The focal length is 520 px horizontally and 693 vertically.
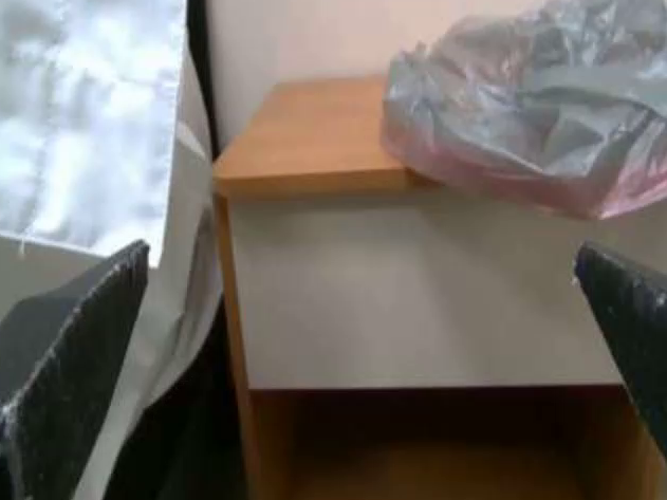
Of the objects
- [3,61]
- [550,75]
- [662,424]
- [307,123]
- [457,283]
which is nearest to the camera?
[662,424]

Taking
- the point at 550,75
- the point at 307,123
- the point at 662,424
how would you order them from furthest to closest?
the point at 307,123 → the point at 550,75 → the point at 662,424

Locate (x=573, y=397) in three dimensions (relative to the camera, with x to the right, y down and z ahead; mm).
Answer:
(300, 139, 655)

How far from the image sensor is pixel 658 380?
0.097 m

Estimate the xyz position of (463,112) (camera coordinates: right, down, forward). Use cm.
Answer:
(8.7, -6.9, 34.9)

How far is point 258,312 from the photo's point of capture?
456 millimetres

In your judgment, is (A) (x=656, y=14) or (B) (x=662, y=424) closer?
(B) (x=662, y=424)

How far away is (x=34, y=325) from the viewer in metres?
0.082

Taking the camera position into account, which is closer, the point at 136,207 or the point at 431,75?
the point at 136,207

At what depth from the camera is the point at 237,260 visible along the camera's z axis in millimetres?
441

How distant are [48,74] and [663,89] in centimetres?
31.9

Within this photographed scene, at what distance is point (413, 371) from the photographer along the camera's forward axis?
0.460 metres

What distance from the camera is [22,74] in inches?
6.39

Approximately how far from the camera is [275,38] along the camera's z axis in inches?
27.62

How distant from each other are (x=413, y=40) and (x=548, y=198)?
0.421 metres

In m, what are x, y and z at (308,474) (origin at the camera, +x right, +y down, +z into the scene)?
(-0.034, 0.222, 0.685)

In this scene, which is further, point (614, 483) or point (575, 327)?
point (614, 483)

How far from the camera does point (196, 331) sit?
50.8 centimetres

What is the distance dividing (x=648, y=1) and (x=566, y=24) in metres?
0.055

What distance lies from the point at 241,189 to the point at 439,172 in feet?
0.510

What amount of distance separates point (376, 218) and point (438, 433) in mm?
386

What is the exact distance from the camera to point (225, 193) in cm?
41.6
